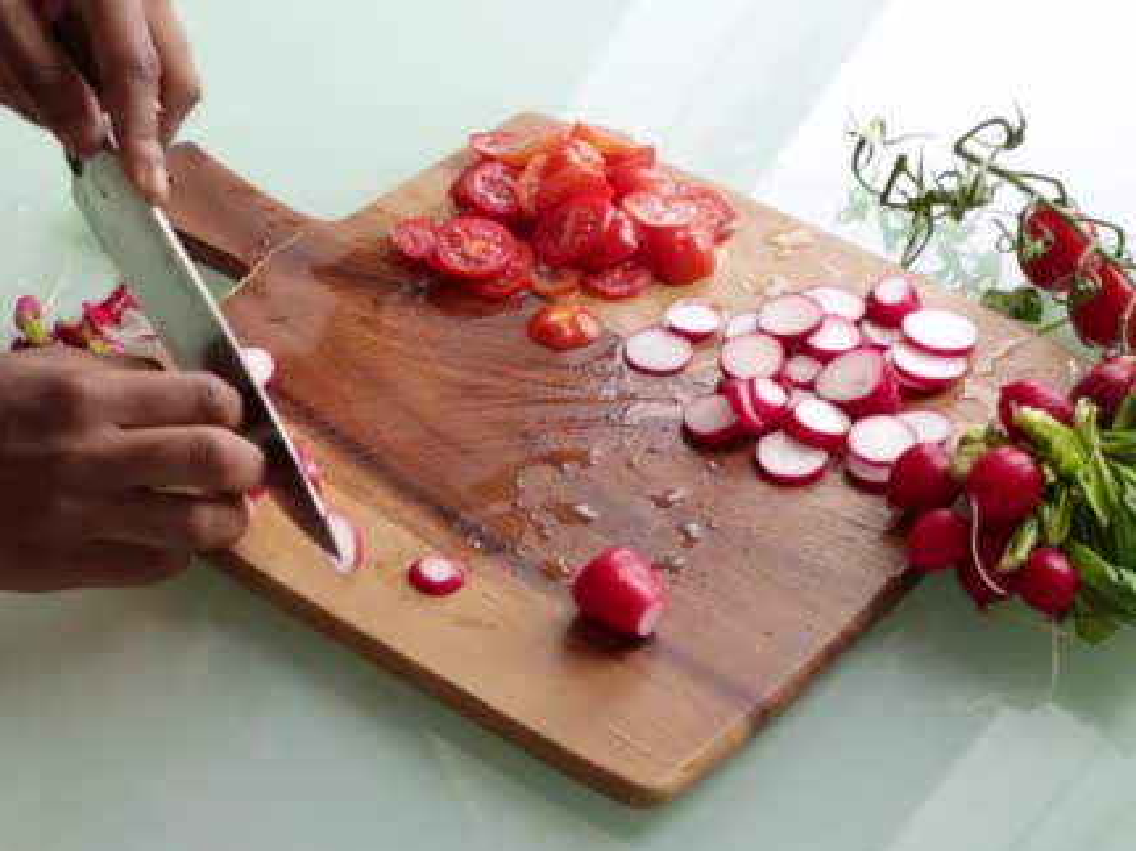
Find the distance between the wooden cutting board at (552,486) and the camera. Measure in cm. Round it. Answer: 87 centimetres
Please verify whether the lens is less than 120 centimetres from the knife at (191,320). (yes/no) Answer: Yes
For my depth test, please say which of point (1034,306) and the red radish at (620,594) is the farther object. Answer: Point (1034,306)
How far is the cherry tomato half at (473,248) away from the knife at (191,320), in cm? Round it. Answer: 18 centimetres
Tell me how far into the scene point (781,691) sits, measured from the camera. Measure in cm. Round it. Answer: 79 centimetres
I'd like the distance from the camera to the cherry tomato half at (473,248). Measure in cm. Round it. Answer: 96 centimetres
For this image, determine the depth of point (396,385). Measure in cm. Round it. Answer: 92 centimetres
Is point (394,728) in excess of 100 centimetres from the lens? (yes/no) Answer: No
